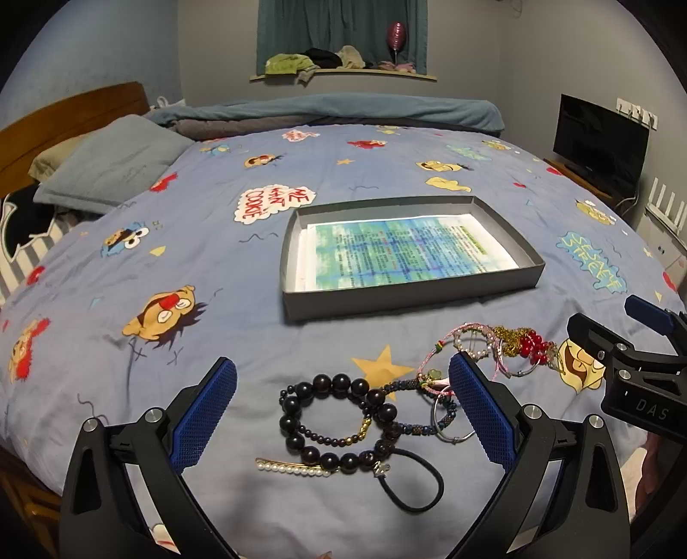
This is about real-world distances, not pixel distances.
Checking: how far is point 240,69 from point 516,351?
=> About 254.1 cm.
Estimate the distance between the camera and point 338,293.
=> About 23.6 cm.
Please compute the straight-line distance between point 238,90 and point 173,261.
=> About 221.6 cm.
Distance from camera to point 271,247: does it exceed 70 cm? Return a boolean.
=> False
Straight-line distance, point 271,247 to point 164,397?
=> About 23.8 cm.
